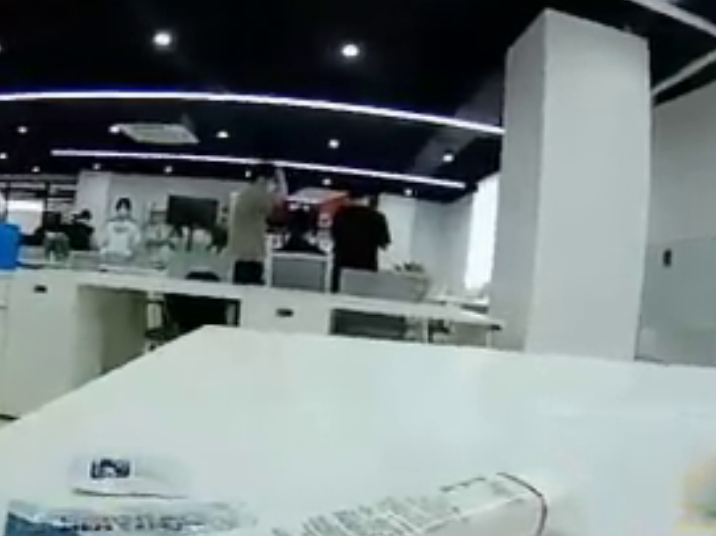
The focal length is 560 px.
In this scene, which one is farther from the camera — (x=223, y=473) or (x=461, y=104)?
(x=461, y=104)

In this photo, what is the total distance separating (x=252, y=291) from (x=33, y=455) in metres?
2.254

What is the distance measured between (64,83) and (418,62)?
311.8 centimetres

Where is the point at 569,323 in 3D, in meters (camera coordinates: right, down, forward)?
(1.098, 0.274, 2.746)

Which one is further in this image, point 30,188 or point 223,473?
point 30,188

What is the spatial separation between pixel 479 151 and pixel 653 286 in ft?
6.996

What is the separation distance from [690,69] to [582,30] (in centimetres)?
98.1

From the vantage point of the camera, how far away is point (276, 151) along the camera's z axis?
16.255 ft

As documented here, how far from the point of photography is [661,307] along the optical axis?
10.921 ft

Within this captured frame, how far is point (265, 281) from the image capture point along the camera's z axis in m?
3.636

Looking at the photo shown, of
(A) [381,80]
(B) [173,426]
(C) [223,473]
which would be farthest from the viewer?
(A) [381,80]

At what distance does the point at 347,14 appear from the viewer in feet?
11.367

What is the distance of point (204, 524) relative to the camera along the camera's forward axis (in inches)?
9.06

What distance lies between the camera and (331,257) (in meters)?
3.768

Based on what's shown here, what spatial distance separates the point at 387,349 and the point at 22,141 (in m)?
5.138

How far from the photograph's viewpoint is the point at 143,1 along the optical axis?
129.46 inches

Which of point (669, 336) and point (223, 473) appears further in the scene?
point (669, 336)

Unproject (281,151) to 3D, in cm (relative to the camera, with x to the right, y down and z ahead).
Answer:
(-68.9, -105.7, 496.0)

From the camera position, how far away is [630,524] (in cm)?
26.5

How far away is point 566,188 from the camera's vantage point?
2.757m

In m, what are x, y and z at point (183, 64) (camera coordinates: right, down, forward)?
(-1.419, -1.695, 4.233)

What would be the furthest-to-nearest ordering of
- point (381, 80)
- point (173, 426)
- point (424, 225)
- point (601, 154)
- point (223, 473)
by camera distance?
point (424, 225), point (381, 80), point (601, 154), point (173, 426), point (223, 473)

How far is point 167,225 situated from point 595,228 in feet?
11.393
